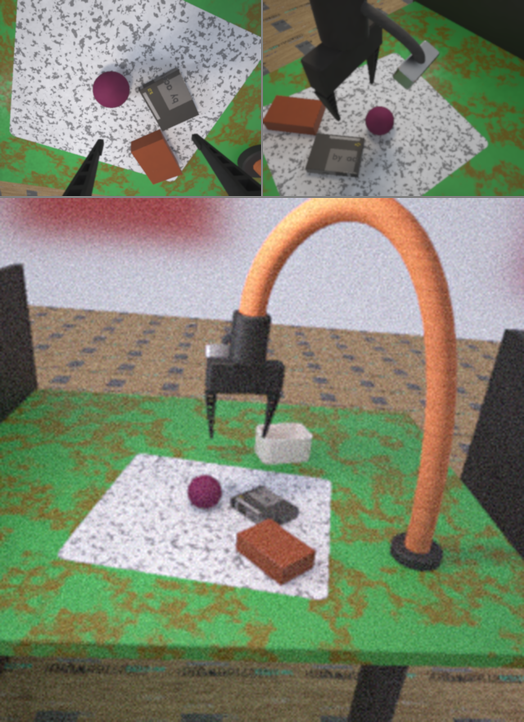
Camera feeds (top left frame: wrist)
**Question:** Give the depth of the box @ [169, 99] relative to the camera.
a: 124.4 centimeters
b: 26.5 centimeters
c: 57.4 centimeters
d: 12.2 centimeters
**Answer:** b: 26.5 centimeters

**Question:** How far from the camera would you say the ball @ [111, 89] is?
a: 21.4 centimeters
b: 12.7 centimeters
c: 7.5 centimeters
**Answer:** a: 21.4 centimeters

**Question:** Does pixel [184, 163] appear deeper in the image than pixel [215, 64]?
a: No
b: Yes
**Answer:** b: Yes

